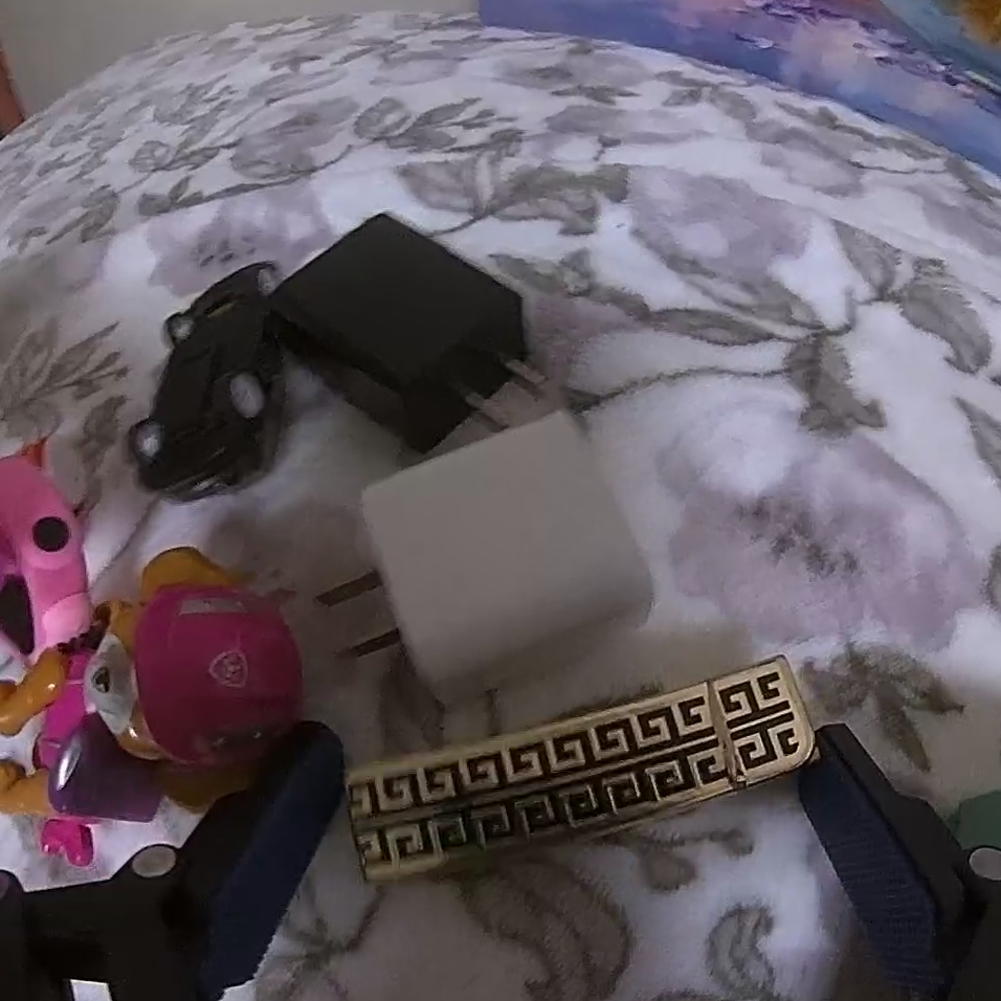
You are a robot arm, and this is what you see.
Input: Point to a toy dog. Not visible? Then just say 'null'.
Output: (164, 691)
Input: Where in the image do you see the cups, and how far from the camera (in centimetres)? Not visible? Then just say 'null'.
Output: null
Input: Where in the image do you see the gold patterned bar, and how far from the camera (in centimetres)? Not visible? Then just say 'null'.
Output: (582, 770), 10 cm
